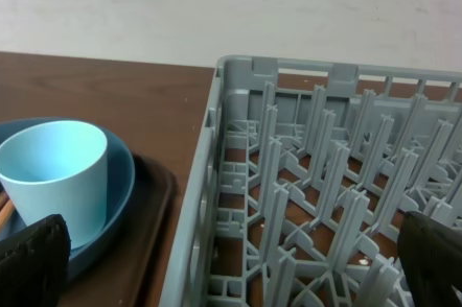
What 3D move, in the hand's own frame, puts the fingertips on the brown tray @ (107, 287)? Answer: 0.087 meters left / 0.143 meters down / 0.100 meters forward
left or right of the jaws: the light blue cup Answer: left
